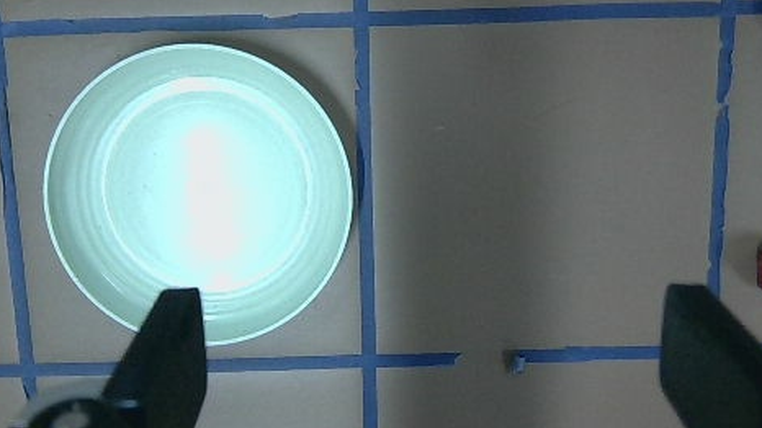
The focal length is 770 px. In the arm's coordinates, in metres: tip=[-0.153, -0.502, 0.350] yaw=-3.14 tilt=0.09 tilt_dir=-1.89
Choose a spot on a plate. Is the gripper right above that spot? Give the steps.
Plate: pixel (197, 170)
Where the gripper would land: (392, 119)
Gap right in the image ≈ -0.129 m
Gap up in the image ≈ -0.031 m
Image right, in the arm's axes = (cos(yaw), sin(yaw)) = (cos(-3.14), sin(-3.14)) = (-1.000, -0.002)
Image up, in the arm's axes = (-sin(yaw), cos(yaw)) = (0.002, -1.000)
Move = gap right × image right + gap up × image up = -0.129 × (-1.000, -0.002) + (-0.031) × (0.002, -1.000) = (0.129, 0.031) m
Target = tip + move = (-0.153, -0.502) + (0.129, 0.031) = (-0.024, -0.471) m
Distance to move = √(0.129² + 0.031²) = 0.133 m
Lined up (within 0.02 m)? 0.133 ≥ 0.02, so no
